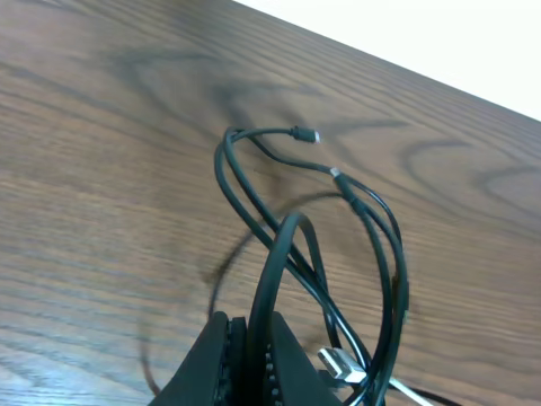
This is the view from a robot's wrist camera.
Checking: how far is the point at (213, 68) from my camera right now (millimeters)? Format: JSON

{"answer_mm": 332}

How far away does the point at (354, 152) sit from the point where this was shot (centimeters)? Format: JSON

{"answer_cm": 37.5}

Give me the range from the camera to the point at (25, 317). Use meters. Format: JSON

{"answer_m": 0.250}

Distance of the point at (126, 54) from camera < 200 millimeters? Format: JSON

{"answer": false}

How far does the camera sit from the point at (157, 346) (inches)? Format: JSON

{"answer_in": 11.0}

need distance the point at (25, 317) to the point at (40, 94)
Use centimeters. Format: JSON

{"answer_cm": 17.0}

